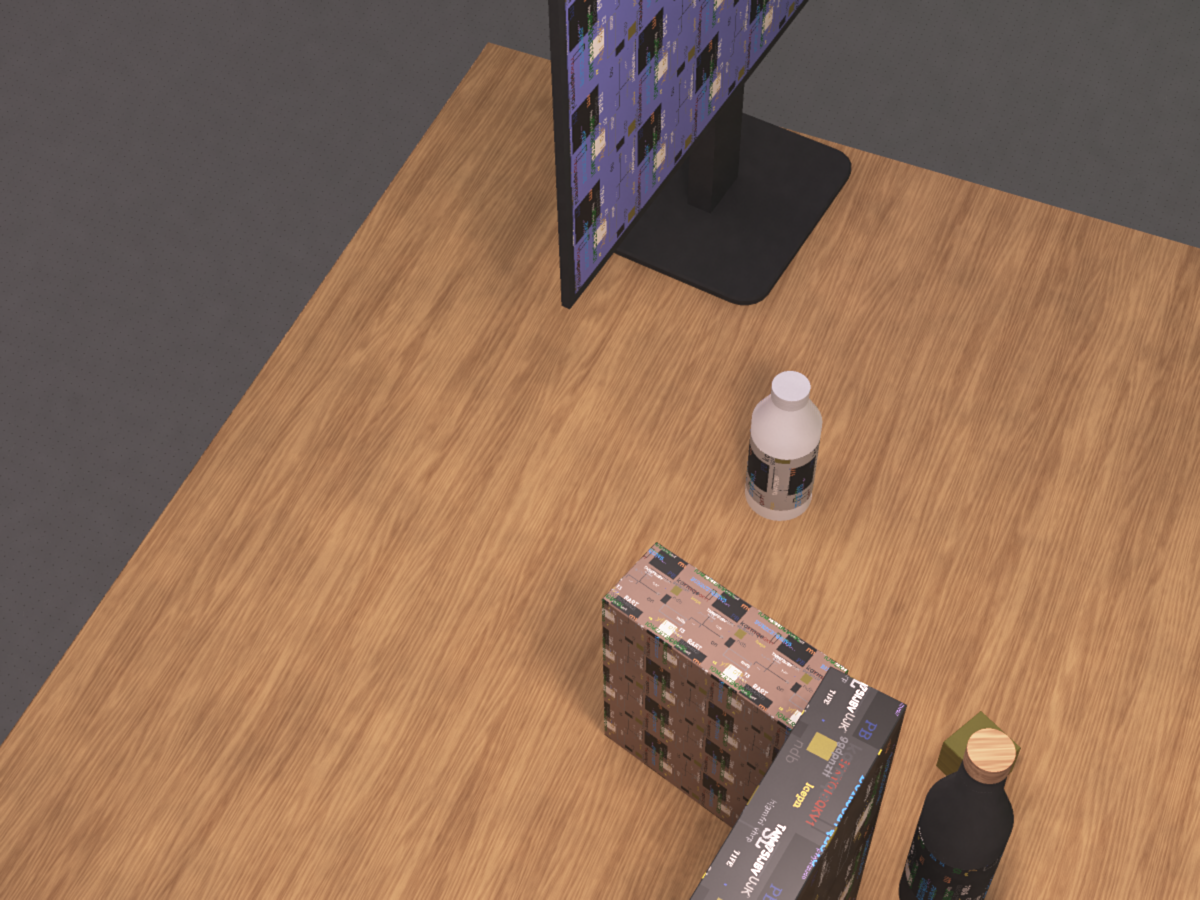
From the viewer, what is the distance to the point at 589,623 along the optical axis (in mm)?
1462

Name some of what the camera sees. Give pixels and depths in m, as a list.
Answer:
- bottle [783, 449]: 1.438 m

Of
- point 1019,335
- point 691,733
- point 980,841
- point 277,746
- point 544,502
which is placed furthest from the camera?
point 1019,335

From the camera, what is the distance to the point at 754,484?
1496 millimetres

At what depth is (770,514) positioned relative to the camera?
151.3 cm

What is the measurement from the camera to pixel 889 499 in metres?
1.530

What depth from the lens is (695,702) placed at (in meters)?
1.250

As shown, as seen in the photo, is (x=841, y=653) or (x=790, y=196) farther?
(x=790, y=196)

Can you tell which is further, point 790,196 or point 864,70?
point 864,70

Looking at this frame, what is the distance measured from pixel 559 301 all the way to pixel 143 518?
3.902 feet

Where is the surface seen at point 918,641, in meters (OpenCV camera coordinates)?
(0.254, 0.153, 1.449)

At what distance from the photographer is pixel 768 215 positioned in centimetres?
171.0

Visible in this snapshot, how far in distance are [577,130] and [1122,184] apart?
192.2 centimetres

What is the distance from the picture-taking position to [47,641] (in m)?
2.526

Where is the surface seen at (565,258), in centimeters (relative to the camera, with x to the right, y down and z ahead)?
(-2.7, -14.9, 141.4)

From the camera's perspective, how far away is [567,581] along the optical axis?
1.486 meters

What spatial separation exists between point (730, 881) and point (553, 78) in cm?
57.0

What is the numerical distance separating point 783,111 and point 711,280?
60.75 inches
